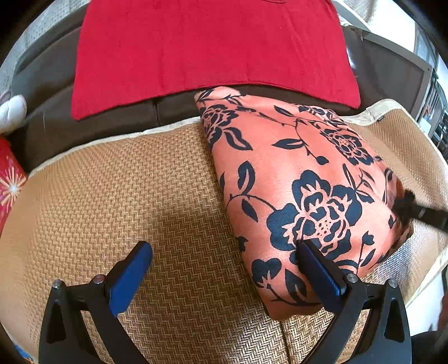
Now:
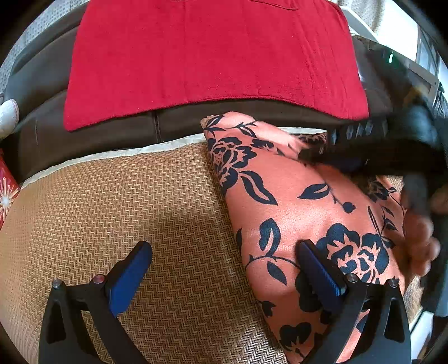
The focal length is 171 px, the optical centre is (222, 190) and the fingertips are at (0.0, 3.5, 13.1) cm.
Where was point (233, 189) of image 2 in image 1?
[217, 144]
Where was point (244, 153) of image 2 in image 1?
[228, 115]
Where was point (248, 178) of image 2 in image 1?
[229, 133]
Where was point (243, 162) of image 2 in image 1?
[227, 121]
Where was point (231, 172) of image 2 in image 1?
[216, 130]
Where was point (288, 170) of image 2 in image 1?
[266, 127]
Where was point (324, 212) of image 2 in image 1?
[297, 160]
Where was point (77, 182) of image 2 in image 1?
[81, 169]
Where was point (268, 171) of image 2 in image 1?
[247, 127]
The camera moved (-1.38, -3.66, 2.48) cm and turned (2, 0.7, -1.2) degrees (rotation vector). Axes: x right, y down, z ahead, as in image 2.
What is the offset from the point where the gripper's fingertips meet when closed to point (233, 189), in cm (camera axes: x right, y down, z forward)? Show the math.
Match in image 1: (217, 144)
Lens distortion: small
Without the rotation = (217, 144) rotated by (-2, -0.7, 1.2) degrees = (216, 150)
Disparity in y = 150 - 189 = -39 px
Pixels from centre = 150 - 190 = -40 px
Depth = (focal length × move down - pixels from centre × move ahead) / disparity = (171 × (-3.66) - (-40) × 2.48) / (-39) = (-625.86 - (-99.2)) / (-39) = -526.66 / (-39) = 13.5 cm
Right of the camera = (x - centre x) × depth / focal length = (233 - 222) × 13.5 / 171 = 0.9 cm
Down from the camera = (y - centre y) × depth / focal length = (189 - 190) × 13.5 / 171 = -0.1 cm
From the fingertips = (right, down, depth) - fingertips = (0.9, -0.1, 13.5) - (0.0, 3.5, 13.1) = (0.9, -3.6, 0.4) cm
Between the fingers? no
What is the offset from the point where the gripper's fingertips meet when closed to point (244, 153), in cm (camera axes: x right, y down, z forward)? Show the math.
Match in image 1: (228, 115)
Lens distortion: too large to triangulate
Estimated depth ≈ 15.9 cm
Right of the camera = (x - centre x) × depth / focal length = (244 - 222) × 15.9 / 171 = 2.0 cm
Down from the camera = (y - centre y) × depth / focal length = (153 - 190) × 15.9 / 171 = -3.4 cm
From the fingertips = (right, down, depth) - fingertips = (2.0, -3.4, 15.9) - (0.0, 3.5, 13.1) = (2.0, -6.9, 2.8) cm
Between the fingers? no
